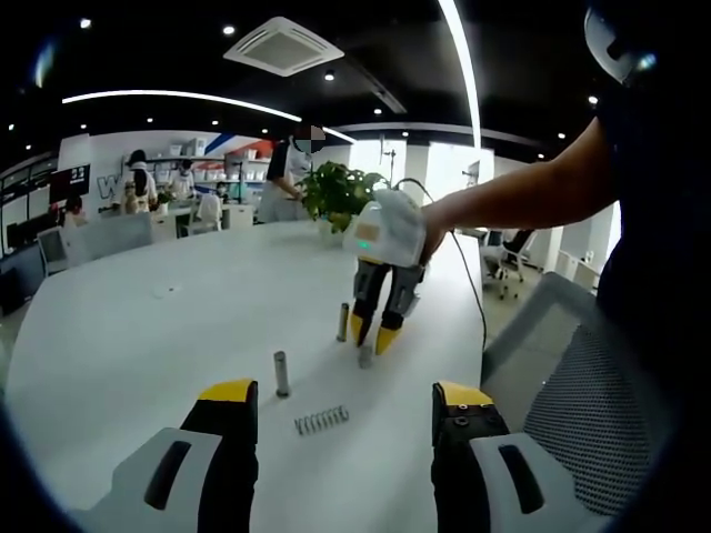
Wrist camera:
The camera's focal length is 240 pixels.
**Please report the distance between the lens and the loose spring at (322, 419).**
203 mm

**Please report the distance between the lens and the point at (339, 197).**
788 mm

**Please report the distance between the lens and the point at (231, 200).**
3481 mm

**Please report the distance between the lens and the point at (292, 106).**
3867 mm

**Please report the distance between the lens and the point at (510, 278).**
3693 mm

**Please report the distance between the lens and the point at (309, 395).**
232 mm

